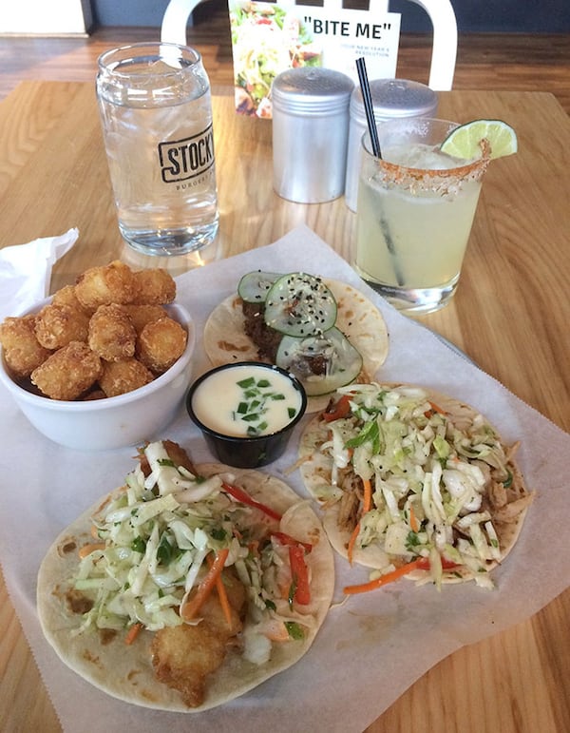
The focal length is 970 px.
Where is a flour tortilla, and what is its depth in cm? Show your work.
Location: (137, 658)
Edge pixels: (57, 652), (331, 558)
Span in the image = sqrt((331 - 57)^2 + (652 - 558)^2) = 290 px
True span: about 13.4 cm
Depth = focal length * true span / span in the image = 970 * 13.4 / 290 = 44.8 cm
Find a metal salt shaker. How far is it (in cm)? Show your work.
Location: (310, 133)
Edge pixels: (308, 202), (313, 67)
Span in the image = sqrt((313 - 308)^2 + (202 - 67)^2) = 135 px
True span: about 9.2 cm
Depth = focal length * true span / span in the image = 970 * 9.2 / 135 = 66.1 cm
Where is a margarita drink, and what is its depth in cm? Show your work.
Location: (414, 214)
Edge pixels: (408, 309), (420, 119)
Span in the image = sqrt((420 - 408)^2 + (309 - 119)^2) = 190 px
True span: about 11.4 cm
Depth = focal length * true span / span in the image = 970 * 11.4 / 190 = 58.2 cm
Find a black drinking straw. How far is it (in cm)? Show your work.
Location: (377, 154)
Edge pixels: (360, 59), (400, 285)
Span in the image = sqrt((400 - 360)^2 + (285 - 59)^2) = 230 px
True span: about 13.8 cm
Depth = focal length * true span / span in the image = 970 * 13.8 / 230 = 58.2 cm
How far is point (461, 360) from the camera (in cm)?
55.9
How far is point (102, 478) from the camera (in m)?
0.509
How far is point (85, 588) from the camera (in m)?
0.463
